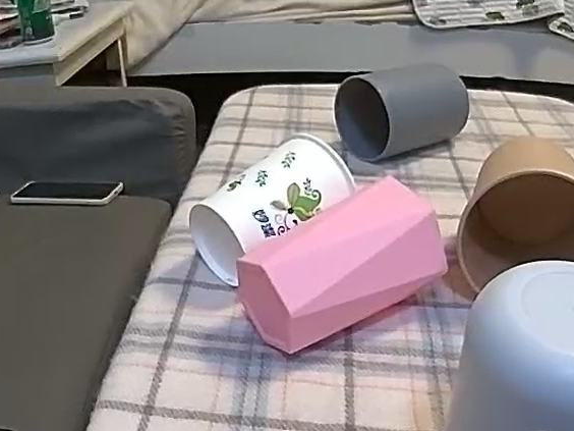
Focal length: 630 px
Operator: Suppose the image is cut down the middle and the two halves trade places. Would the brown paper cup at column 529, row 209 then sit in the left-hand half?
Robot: yes
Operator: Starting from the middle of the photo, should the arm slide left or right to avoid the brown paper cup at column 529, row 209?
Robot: left
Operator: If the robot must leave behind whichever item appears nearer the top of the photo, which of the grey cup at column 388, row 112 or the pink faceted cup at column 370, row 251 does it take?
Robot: the pink faceted cup
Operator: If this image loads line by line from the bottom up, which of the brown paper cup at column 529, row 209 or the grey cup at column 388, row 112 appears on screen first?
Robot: the brown paper cup
